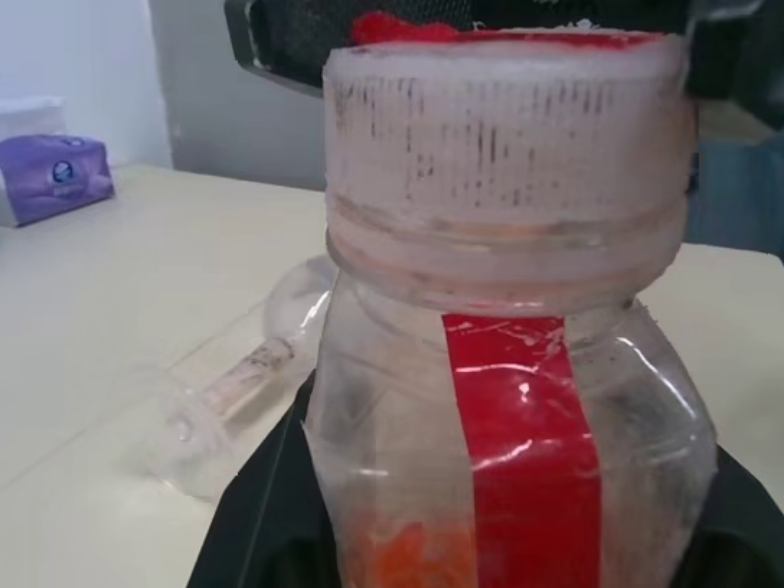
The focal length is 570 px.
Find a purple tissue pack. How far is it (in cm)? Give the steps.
Pixel: (29, 177)
Edge pixels: (24, 136), (47, 216)
Size in pixels = √((47 - 24)² + (216 - 136)²) = 83 px
True size ≈ 8.1 cm
Depth = focal length × true size / size in pixels = 570 × 8.1 / 83 = 55.6 cm
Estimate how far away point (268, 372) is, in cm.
32.4
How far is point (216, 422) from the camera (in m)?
0.298
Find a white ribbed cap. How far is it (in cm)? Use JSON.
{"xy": [503, 170], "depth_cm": 5.5}
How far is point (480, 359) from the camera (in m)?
0.060
